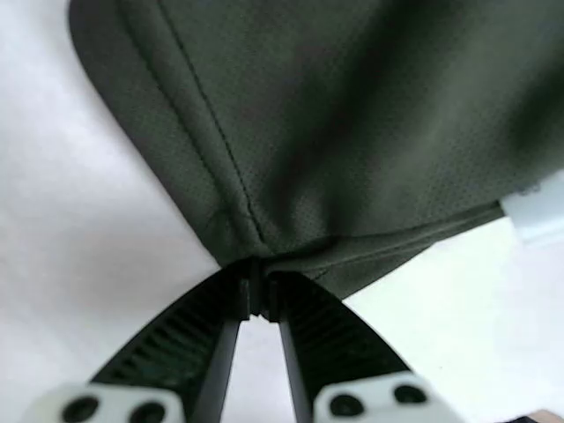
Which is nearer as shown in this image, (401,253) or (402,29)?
(402,29)

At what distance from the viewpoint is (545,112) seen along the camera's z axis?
0.314 ft

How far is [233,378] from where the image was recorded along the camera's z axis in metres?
0.14

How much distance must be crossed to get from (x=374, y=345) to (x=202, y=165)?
2.44 inches

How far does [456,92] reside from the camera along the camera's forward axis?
0.310 feet

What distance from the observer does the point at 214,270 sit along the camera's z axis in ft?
0.39

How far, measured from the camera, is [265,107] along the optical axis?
100 millimetres

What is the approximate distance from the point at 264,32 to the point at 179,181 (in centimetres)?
4.3

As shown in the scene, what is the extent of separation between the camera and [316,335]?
3.70 inches

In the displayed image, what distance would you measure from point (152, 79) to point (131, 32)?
0.01 m

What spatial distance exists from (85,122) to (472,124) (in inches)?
3.74

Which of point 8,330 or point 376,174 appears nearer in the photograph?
point 376,174

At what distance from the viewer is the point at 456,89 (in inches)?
3.70

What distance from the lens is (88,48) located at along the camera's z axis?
91 millimetres

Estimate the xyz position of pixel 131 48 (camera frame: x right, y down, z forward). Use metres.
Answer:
(-0.035, -0.038, 0.093)

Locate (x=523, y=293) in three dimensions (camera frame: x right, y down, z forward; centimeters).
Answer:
(7.6, 2.6, 12.7)

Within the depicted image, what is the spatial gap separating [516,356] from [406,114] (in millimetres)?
101

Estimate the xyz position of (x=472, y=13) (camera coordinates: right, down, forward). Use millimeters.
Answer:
(41, -43, 86)

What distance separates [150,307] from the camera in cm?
12.4

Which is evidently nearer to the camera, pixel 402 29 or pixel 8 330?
pixel 402 29
